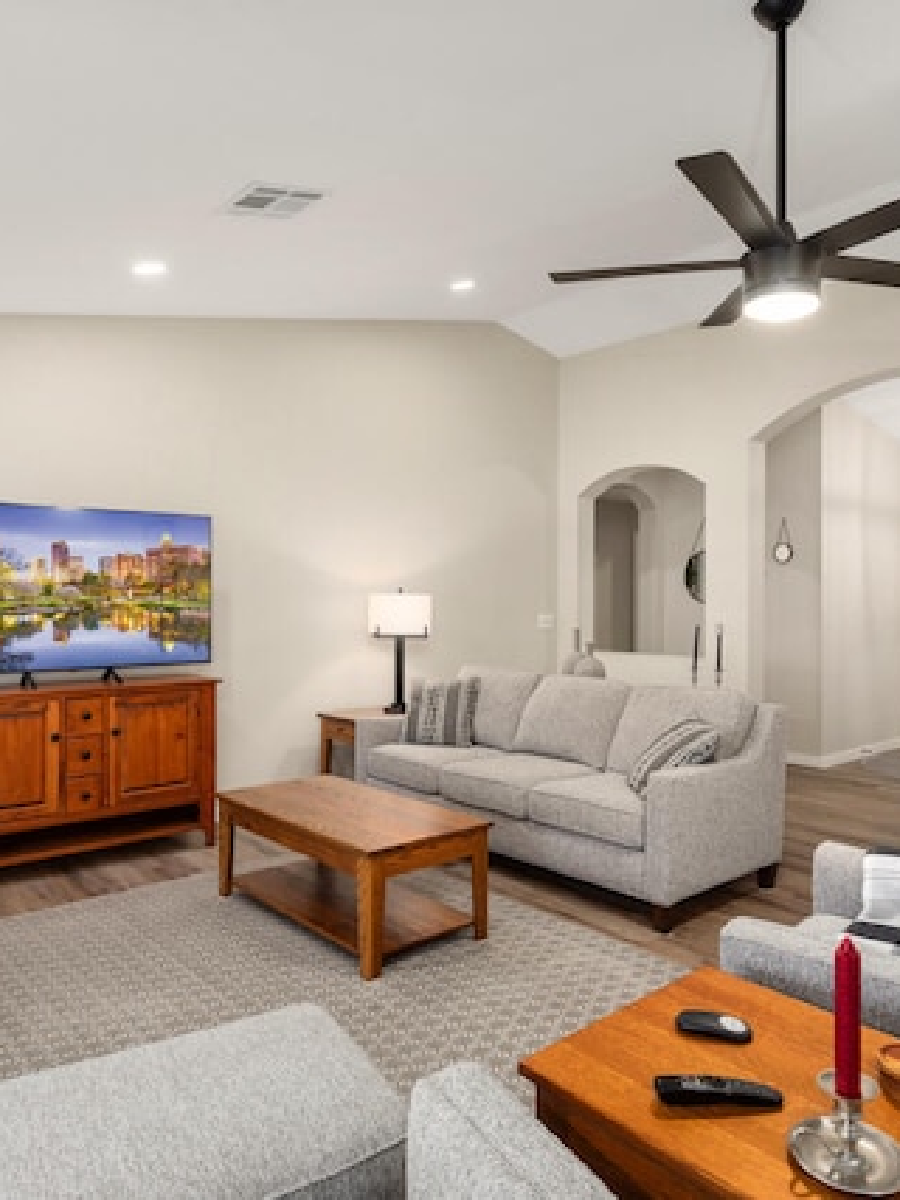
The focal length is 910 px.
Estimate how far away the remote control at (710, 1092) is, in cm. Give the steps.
Opposite edges: (653, 1091), (782, 1095)
Physical size parallel to the image plane ≈ 20.2 cm
Apparent size = √((782 − 653)² + (1095 − 1091)²) = 129 px
Depth = focal length × physical size / apparent size = 910 × 20.2 / 129 = 142.5 cm
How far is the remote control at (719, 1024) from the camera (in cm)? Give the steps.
Opposite edges: (674, 1019), (753, 1033)
Physical size parallel to the image plane ≈ 14.5 cm
Apparent size = √((753 − 674)² + (1033 − 1019)²) = 80 px
Depth = focal length × physical size / apparent size = 910 × 14.5 / 80 = 164.9 cm
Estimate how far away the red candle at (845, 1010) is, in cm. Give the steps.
Opposite edges: (847, 937), (847, 1100)
Physical size parallel to the image plane ≈ 22.4 cm
Apparent size = 1100 − 937 = 163 px
Depth = focal length × physical size / apparent size = 910 × 22.4 / 163 = 125.1 cm
